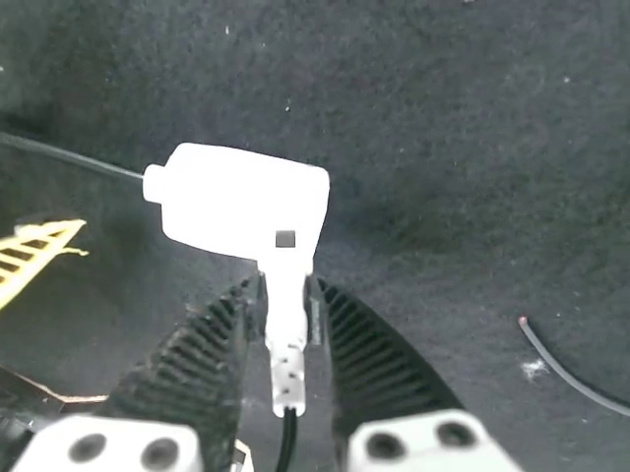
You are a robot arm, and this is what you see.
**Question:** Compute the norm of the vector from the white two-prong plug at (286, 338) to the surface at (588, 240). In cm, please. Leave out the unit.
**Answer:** 10.1

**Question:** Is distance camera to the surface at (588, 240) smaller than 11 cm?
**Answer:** No

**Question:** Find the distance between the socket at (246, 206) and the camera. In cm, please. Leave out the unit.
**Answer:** 13.5

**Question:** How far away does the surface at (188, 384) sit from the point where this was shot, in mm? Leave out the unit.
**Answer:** 84

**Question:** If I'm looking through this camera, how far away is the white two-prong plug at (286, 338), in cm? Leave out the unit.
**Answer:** 12.0

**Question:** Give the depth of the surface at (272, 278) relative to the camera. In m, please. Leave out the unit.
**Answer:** 0.119

